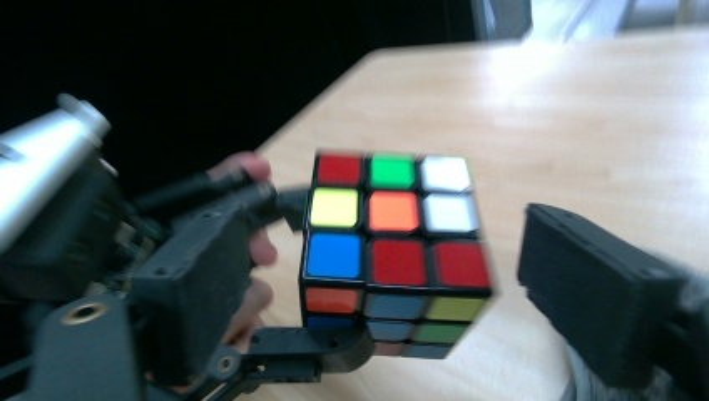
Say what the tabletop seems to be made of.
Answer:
Light-coloured wood or wood laminate
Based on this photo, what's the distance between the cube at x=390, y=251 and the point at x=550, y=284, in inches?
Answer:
1.7
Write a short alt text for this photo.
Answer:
A scrambled puzzle cube is held up by a hand and a black gripper above a pale wooden surface.
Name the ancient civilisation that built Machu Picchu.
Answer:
Machu Picchu was built by the Inca.
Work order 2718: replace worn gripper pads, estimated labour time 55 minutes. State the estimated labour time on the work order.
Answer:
55 minutes
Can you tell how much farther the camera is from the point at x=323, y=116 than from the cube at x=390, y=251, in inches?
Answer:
17.4
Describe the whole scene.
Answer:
A scrambled puzzle cube with colourful stickers is in the middle of the view, with dark gripper parts on either side of it. Fingertips can be seen at its left, partly hidden by the gripper. Behind it is a pale wood-grained surface, and the upper left of the picture is very dark.
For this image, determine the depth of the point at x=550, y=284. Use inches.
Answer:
3.1
